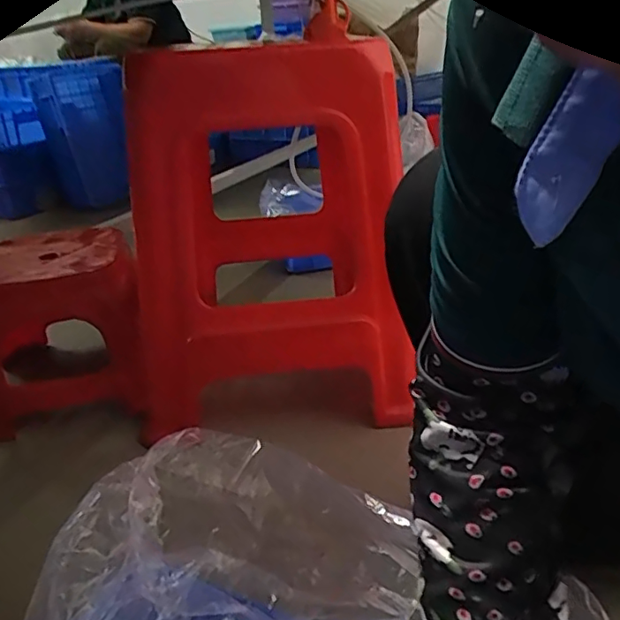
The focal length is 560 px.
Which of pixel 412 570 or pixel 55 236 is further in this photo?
pixel 55 236

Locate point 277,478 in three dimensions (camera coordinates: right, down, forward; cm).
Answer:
(-2.8, 14.4, 47.6)

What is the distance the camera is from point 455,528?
307 millimetres

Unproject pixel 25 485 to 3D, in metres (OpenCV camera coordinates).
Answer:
(-0.354, 0.218, 0.691)

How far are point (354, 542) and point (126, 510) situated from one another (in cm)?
18.3

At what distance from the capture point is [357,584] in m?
0.441

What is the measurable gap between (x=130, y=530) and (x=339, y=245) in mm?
725

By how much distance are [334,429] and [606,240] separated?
24.92 inches

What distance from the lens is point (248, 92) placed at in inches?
27.96

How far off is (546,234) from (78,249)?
30.49 inches

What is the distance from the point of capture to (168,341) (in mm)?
674

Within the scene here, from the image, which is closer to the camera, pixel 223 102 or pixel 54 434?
pixel 223 102

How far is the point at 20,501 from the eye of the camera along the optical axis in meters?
0.670

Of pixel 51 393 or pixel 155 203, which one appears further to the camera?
pixel 51 393

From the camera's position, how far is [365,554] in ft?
1.476

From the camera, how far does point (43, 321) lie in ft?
3.066

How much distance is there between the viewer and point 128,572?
15.16 inches

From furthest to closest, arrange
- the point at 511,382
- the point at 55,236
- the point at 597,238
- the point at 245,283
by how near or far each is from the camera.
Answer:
the point at 245,283 → the point at 55,236 → the point at 511,382 → the point at 597,238

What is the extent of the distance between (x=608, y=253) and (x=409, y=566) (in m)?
0.341

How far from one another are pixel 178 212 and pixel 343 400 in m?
0.354

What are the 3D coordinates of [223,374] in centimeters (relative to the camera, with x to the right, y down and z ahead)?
(-11.2, 8.3, 72.4)

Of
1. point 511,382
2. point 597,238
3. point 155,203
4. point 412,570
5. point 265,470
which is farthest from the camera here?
point 155,203

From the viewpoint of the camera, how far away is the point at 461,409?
31.6 cm
